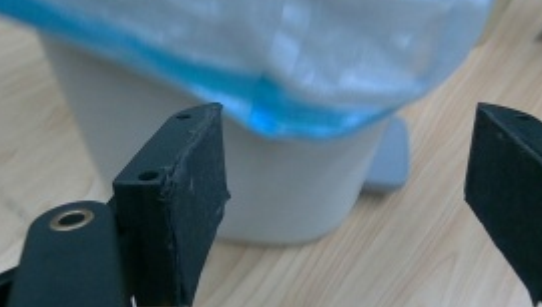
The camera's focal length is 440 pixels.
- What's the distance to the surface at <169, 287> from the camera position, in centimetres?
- ~8.4 cm
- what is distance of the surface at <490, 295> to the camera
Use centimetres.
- ~26.7 cm
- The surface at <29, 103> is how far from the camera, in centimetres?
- ~36.4 cm
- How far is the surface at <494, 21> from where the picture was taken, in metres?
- ~0.436 m
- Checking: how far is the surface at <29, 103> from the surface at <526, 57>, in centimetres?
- ~48.1 cm
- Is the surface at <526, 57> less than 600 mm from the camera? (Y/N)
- Y
